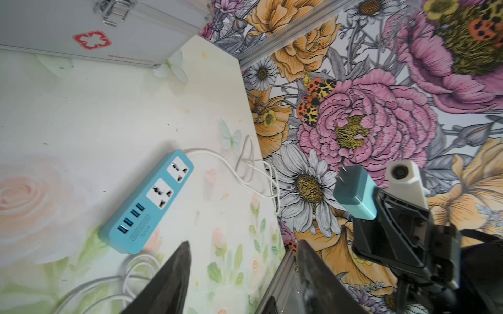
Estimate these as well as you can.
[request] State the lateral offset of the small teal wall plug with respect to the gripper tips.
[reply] 10.9cm to the right
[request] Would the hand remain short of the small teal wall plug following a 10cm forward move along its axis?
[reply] Nope
